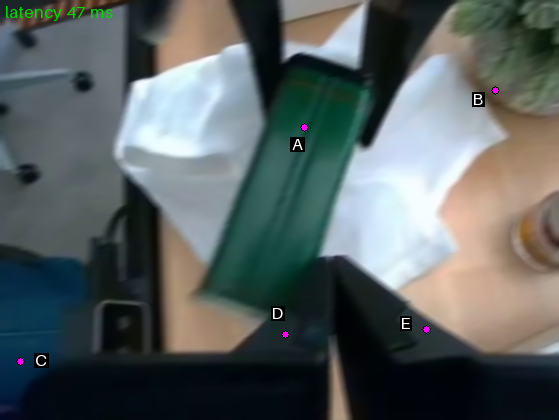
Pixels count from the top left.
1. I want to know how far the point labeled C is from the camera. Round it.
About 0.51 m
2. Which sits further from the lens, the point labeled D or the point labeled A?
The point labeled A
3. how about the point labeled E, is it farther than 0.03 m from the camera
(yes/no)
Yes
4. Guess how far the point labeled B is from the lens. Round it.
About 0.23 m
